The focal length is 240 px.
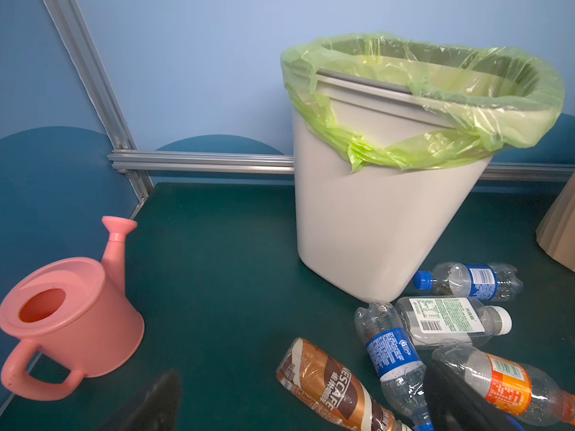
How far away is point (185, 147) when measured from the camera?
22.79 inches

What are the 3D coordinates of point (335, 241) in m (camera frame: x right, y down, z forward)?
(0.069, 0.037, 0.345)

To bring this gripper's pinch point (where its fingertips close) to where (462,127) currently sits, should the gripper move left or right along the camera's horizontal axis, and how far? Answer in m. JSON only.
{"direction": "right", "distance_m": 0.124}

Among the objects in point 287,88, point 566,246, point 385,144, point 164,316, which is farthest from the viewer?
point 566,246

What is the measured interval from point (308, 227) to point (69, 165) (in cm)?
42.4

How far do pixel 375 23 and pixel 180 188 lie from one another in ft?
1.664

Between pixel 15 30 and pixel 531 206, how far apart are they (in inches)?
41.30

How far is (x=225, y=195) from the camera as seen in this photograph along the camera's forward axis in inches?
23.20

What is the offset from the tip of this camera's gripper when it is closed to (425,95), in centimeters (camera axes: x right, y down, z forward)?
(9.9, -14.1, 9.4)

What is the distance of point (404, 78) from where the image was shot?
37.6cm

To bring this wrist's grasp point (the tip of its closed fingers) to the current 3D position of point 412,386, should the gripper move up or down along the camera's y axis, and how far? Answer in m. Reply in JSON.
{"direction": "down", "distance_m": 0.126}

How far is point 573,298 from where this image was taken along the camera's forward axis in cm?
40.4

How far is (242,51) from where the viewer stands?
466 mm

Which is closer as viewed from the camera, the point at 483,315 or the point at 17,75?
the point at 483,315

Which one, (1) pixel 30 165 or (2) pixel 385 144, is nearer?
(2) pixel 385 144

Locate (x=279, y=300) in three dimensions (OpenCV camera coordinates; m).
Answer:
(-0.012, 0.132, 0.389)

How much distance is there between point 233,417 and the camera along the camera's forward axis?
274 mm

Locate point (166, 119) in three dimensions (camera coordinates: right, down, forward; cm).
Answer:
(-25.6, -18.5, 54.3)

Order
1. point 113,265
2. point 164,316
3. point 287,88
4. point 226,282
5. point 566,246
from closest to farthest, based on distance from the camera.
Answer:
point 287,88 < point 113,265 < point 164,316 < point 226,282 < point 566,246

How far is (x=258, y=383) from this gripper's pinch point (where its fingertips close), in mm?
260

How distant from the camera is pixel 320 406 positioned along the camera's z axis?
0.253 meters

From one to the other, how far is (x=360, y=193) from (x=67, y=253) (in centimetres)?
48.5

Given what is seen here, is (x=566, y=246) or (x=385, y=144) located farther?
(x=566, y=246)

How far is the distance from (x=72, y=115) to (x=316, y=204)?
17.89 inches

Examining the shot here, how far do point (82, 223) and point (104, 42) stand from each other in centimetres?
30.0

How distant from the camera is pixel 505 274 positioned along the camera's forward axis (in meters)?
0.366

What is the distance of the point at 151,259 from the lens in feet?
1.463
